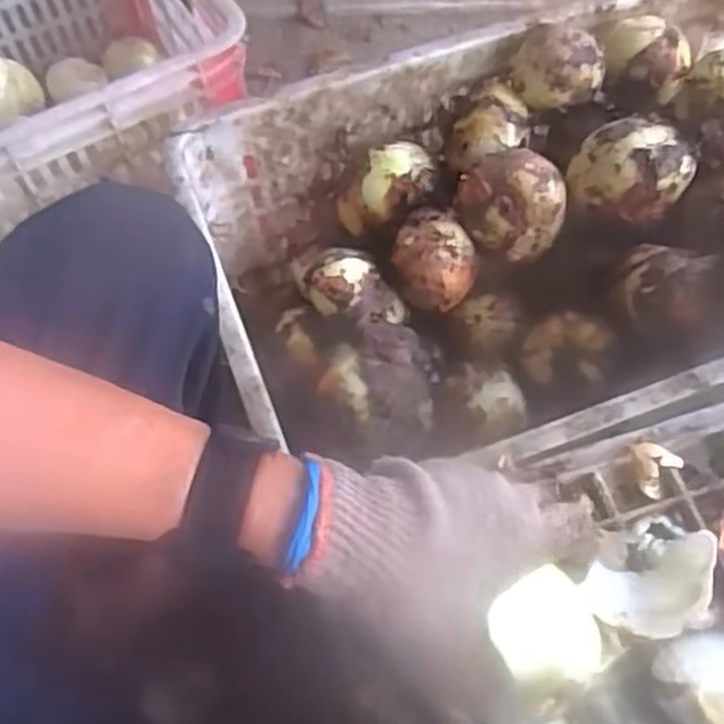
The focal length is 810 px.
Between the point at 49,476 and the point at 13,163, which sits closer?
the point at 49,476

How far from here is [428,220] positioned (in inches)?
25.00

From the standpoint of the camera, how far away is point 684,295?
566mm

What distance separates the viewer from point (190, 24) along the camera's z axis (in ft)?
2.663

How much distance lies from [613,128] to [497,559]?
405mm

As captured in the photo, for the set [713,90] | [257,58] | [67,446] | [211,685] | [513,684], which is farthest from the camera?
[257,58]

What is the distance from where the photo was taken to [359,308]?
64.4 centimetres

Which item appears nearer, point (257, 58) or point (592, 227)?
point (592, 227)

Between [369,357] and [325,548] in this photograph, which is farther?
[369,357]

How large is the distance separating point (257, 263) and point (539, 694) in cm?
52.1

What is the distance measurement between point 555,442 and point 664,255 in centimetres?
19.0

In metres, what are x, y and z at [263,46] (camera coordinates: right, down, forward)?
(-0.137, -0.442, 1.148)

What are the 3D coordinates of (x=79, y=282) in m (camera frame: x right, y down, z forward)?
(-0.154, -0.043, 0.449)

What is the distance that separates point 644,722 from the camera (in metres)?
0.396

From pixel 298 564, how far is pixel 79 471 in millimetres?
89

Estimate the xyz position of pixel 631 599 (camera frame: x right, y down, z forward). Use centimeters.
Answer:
(13.9, 12.2, 41.3)

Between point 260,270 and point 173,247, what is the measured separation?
33.5 centimetres

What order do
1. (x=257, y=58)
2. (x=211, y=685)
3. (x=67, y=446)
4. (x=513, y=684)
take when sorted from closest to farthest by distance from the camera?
(x=67, y=446)
(x=513, y=684)
(x=211, y=685)
(x=257, y=58)

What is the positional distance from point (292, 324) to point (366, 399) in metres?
0.115

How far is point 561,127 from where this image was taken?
741 mm

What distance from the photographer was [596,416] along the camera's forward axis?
0.488 m

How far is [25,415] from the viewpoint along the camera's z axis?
0.295 m

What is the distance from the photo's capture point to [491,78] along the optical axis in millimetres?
689
